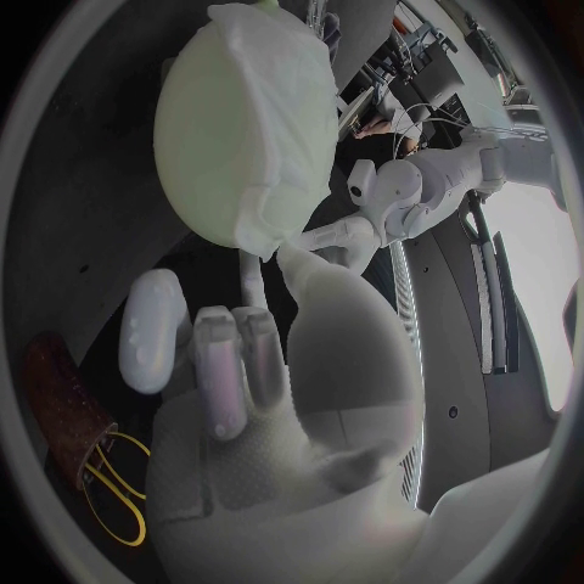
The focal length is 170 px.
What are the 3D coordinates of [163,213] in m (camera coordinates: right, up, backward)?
(-0.173, 0.088, -0.181)

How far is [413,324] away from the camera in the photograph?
1.419 metres

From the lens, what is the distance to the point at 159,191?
0.152m

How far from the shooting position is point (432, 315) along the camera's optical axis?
1.253 metres

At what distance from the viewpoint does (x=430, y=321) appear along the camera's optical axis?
1251mm

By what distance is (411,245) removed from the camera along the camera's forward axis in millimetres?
1982

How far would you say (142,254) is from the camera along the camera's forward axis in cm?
18.4

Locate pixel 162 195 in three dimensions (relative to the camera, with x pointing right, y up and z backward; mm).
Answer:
(-159, 98, -160)

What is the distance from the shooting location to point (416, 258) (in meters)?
1.787

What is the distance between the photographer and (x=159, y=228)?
0.191 m

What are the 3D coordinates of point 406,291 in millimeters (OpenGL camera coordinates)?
(1467, 4, -1711)

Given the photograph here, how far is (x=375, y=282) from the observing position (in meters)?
1.519
